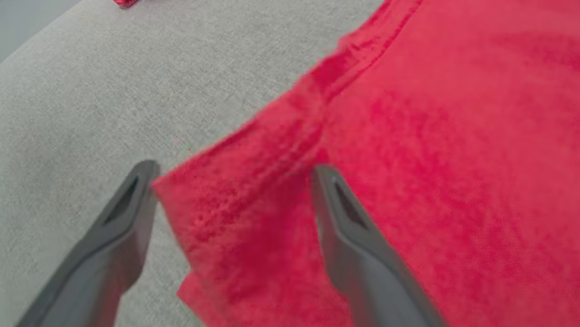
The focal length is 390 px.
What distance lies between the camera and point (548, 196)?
0.11 meters

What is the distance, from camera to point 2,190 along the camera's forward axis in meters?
0.24

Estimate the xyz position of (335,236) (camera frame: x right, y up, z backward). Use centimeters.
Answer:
(1.0, -1.6, -8.6)

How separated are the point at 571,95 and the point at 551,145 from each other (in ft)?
0.06

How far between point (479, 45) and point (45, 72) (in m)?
0.32

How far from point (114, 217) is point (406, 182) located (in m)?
0.09

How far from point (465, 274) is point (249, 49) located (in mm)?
165

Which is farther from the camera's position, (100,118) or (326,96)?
(100,118)

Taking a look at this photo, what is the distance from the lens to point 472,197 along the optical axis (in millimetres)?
115

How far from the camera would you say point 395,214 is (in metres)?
0.12

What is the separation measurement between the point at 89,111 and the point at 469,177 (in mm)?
227

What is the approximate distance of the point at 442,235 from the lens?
115mm

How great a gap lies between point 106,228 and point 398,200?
0.281ft

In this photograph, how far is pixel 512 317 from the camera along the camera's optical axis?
102mm

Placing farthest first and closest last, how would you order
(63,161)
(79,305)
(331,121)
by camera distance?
(63,161), (331,121), (79,305)

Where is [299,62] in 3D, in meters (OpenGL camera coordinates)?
(0.004, 0.053, -0.202)

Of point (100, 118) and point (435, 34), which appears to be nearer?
point (435, 34)

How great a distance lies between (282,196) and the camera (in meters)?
0.13

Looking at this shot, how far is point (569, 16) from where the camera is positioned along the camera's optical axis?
13.9 centimetres

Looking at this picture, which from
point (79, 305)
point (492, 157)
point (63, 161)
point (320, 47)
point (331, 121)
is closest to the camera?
point (79, 305)

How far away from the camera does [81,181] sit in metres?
0.21

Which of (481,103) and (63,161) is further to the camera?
(63,161)

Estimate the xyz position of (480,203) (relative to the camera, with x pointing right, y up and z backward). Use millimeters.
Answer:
(52, -11, -114)
